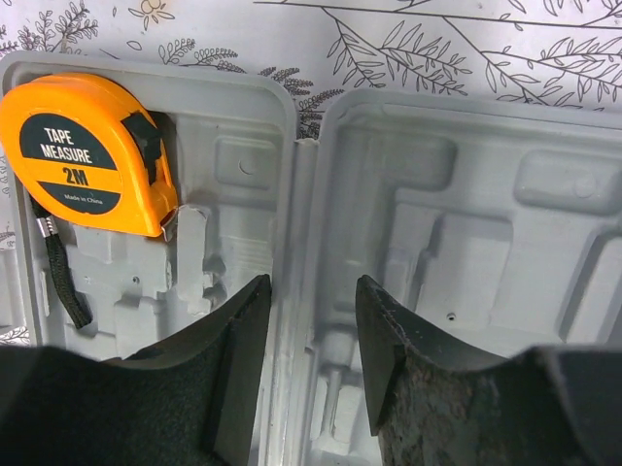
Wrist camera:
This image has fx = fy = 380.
Prompt: Lateral shift needed to align the end effector with the tape measure at pixel (x=83, y=145)? No need to be exact. Use a full sentence.
Response: Seen from the wrist camera, the tape measure at pixel (x=83, y=145) is offset from the fingertips by 81 millimeters to the left.

Prompt: Tool tip moves 65 millimeters along its heading. Still short of the tape measure at pixel (x=83, y=145) afterwards? Yes or no?
Response: no

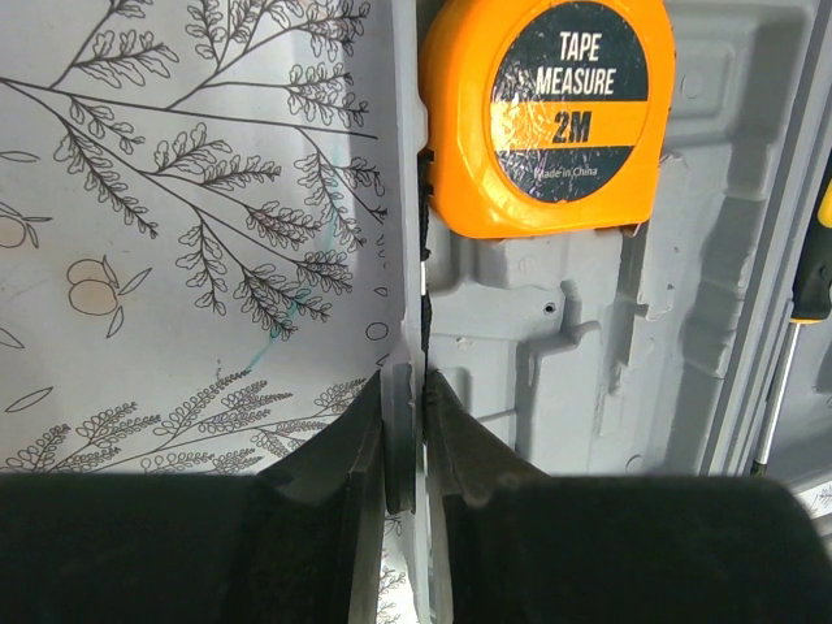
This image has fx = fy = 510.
Prompt: Lateral shift needed to align the end effector with the screwdriver at pixel (x=813, y=282)? No need to be exact. Use a full sentence.
Response: Seen from the wrist camera, the screwdriver at pixel (x=813, y=282) is offset from the fingertips by 134 millimeters to the right.

Prompt: Tool tip moves 50 millimeters along its heading. Still short of the tape measure at pixel (x=547, y=94) afterwards? Yes or no?
Response: no

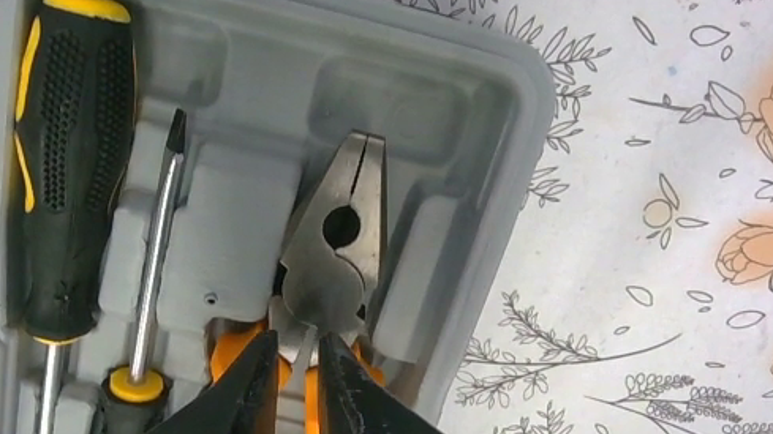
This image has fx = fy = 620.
Prompt: Lateral shift needed to align the end effector with the orange-handled pliers at pixel (x=334, y=243)? No need to be exact. Use a full sentence.
Response: Seen from the wrist camera, the orange-handled pliers at pixel (x=334, y=243) is offset from the fingertips by 9 millimeters to the right.

Prompt: Tool tip moves 70 millimeters along its heading. Still short of the black-and-yellow screwdriver at pixel (x=75, y=130) afterwards? Yes or no?
Response: no

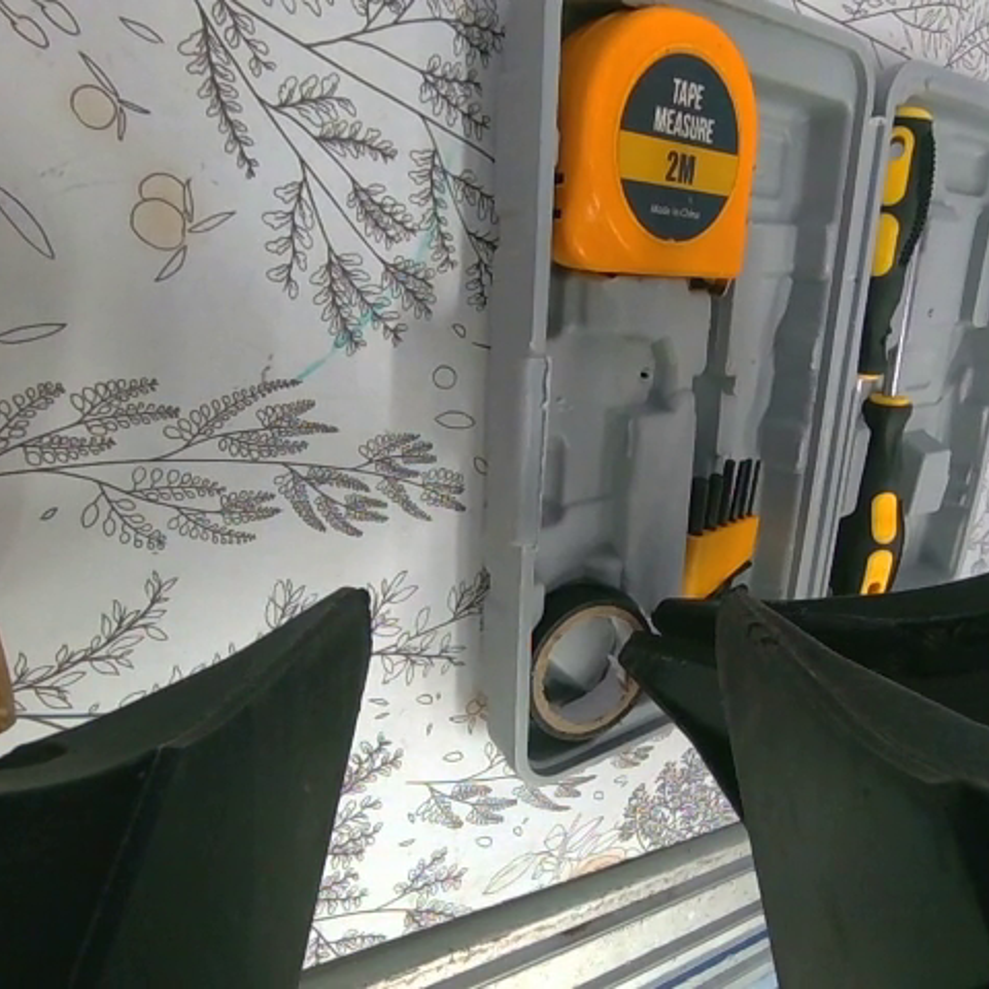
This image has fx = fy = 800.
Prompt: Lateral shift needed to align the end effector with the tape measure at pixel (x=658, y=97)? No need to be exact. Use a full sentence.
Response: Seen from the wrist camera, the tape measure at pixel (x=658, y=97) is offset from the fingertips by 26 millimeters to the right.

Prompt: Tool tip moves 40 millimeters along its heading. Still short of the tool case at pixel (x=625, y=380) afterwards? Yes or no?
Response: yes

